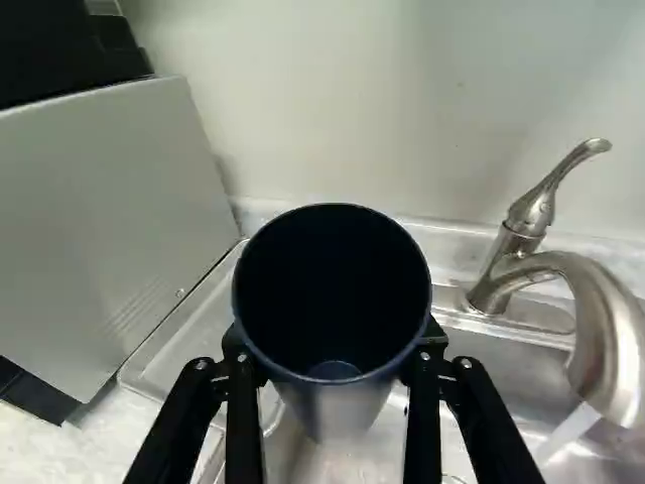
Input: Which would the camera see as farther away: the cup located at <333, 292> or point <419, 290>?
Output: cup located at <333, 292>
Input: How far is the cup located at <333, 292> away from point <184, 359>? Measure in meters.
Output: 0.311
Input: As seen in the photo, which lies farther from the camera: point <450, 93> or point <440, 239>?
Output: point <440, 239>
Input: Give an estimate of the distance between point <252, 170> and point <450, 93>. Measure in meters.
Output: 0.367
